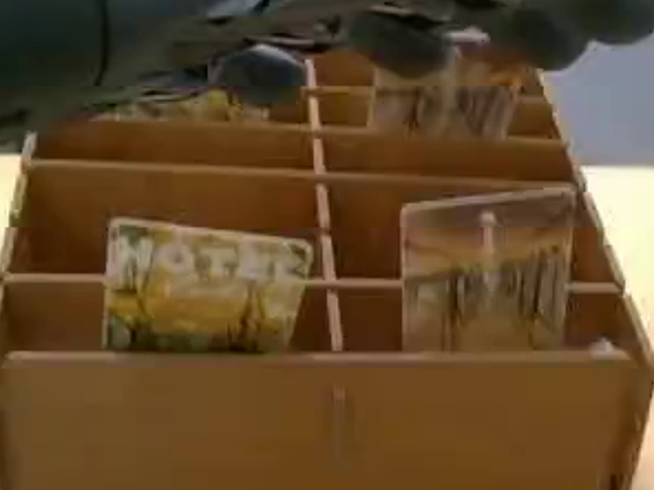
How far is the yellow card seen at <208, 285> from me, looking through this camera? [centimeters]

~27.5cm

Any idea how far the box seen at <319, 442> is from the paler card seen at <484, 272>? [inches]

~3.0in

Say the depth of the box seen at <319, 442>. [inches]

~11.8in

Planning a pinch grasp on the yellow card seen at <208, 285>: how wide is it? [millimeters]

~57mm

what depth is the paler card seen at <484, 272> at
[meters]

~0.306m

